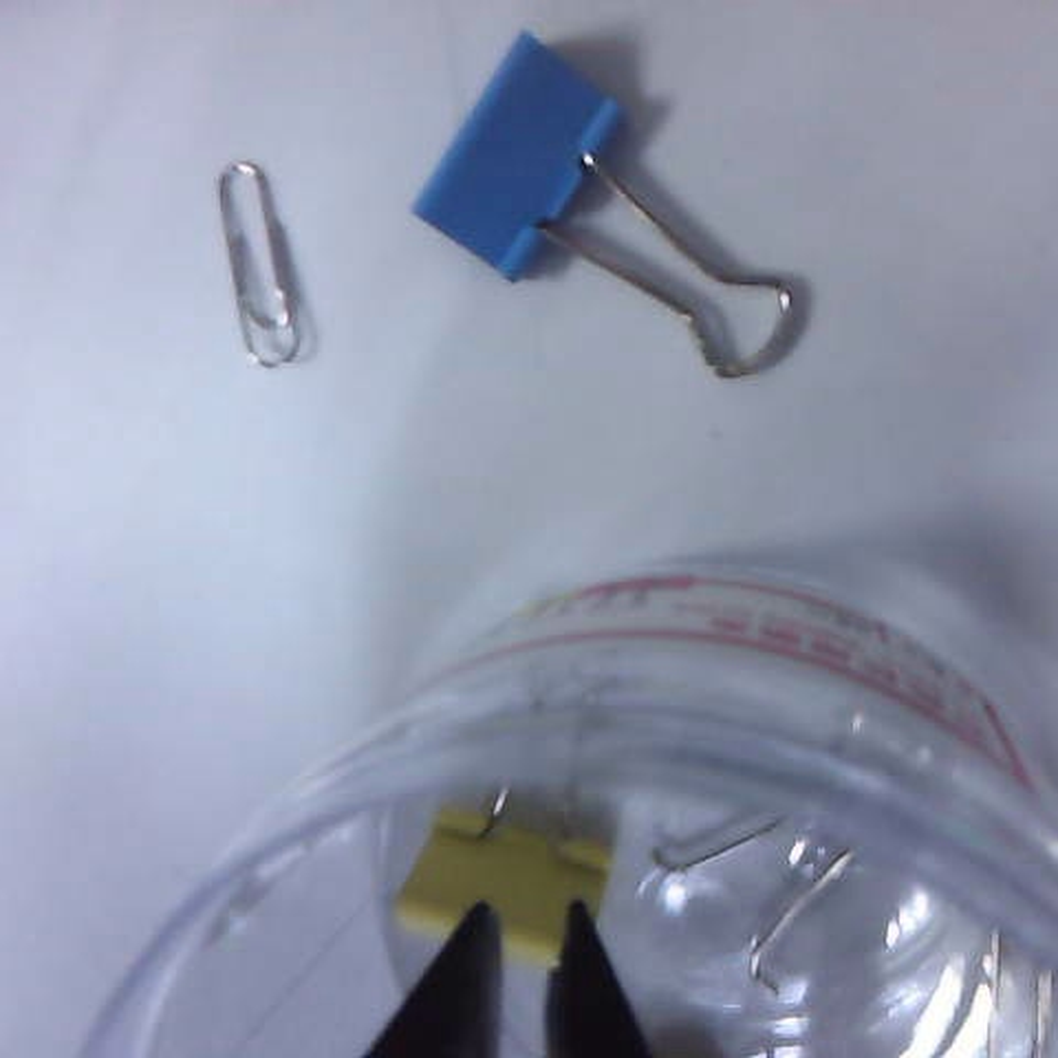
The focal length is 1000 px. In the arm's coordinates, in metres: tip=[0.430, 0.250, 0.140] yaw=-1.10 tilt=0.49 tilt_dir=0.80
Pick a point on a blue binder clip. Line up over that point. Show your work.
Blue binder clip: at (536, 133)
Spot straight below the gripper: (623, 768)
Error right in the image ≈ -0.011 m
Error up in the image ≈ 0.082 m
Image right, in the arm's axes = (cos(yaw), sin(yaw)) = (cos(-1.10), sin(-1.10)) = (0.454, -0.891)
Image up, in the arm's axes = (-sin(yaw), cos(yaw)) = (0.891, 0.454)
Move = error right × image right + error up × image up = -0.011 × (0.454, -0.891) + 0.082 × (0.891, 0.454) = (0.068, 0.047) m
New position = tip + move = (0.430, 0.250) + (0.068, 0.047) = (0.498, 0.297) m
Length of the move = √(0.068² + 0.047²) = 0.083 m
Lined up already (within 0.02 m)? 0.083 ≥ 0.02, so no
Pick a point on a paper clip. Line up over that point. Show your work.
Paper clip: at (267, 309)
Spot straight below the gripper: (623, 768)
Error right in the image ≈ -0.051 m
Error up in the image ≈ 0.062 m
Image right, in the arm's axes = (cos(yaw), sin(yaw)) = (cos(-1.10), sin(-1.10)) = (0.454, -0.891)
Image up, in the arm's axes = (-sin(yaw), cos(yaw)) = (0.891, 0.454)
Move = error right × image right + error up × image up = -0.051 × (0.454, -0.891) + 0.062 × (0.891, 0.454) = (0.032, 0.074) m
New position = tip + move = (0.430, 0.250) + (0.032, 0.074) = (0.462, 0.324) m
Length of the move = √(0.032² + 0.074²) = 0.081 m
Lined up already (within 0.02 m)? 0.081 ≥ 0.02, so no
